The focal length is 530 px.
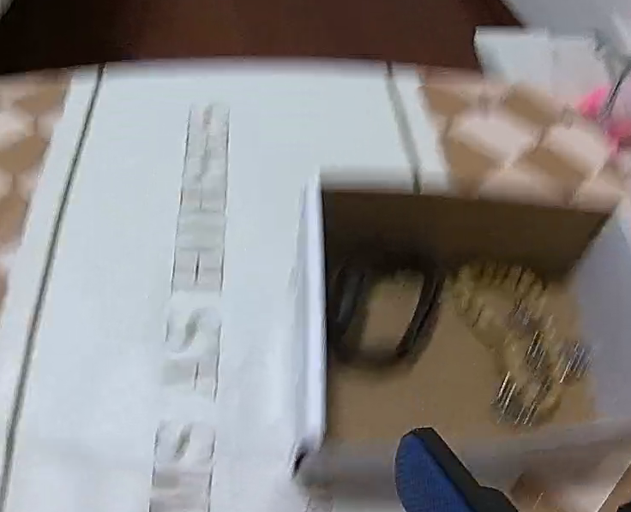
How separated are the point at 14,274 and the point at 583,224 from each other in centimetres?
32.2

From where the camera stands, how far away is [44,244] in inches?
10.95

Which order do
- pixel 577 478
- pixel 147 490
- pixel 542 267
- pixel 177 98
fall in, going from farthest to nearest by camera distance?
pixel 177 98 → pixel 542 267 → pixel 577 478 → pixel 147 490

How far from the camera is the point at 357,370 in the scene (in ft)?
0.851

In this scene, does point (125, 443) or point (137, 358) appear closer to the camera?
point (125, 443)

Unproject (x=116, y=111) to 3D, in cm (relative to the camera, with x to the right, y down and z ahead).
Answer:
(-13.8, -10.5, 34.6)

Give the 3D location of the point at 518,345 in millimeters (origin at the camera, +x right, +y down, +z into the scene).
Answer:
(116, 47, 277)

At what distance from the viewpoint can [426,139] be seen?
362 millimetres

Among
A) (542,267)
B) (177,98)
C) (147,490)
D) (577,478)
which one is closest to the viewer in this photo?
(147,490)

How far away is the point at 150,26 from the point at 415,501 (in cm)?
129.9

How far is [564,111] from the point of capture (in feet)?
1.341

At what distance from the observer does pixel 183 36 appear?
1.150 metres

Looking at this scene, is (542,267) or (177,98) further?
(177,98)

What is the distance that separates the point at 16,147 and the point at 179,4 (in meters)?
1.091

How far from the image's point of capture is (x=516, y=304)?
0.292 meters

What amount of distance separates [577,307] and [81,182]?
1.041 ft

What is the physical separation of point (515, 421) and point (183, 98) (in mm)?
302

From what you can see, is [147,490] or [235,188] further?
[235,188]

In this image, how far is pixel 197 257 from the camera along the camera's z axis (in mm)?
286

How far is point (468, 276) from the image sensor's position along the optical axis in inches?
11.50

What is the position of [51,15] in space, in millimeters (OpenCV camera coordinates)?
(-671, -667, 1180)

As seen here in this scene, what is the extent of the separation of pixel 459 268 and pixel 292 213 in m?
0.103

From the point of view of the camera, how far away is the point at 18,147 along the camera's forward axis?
31.9 cm
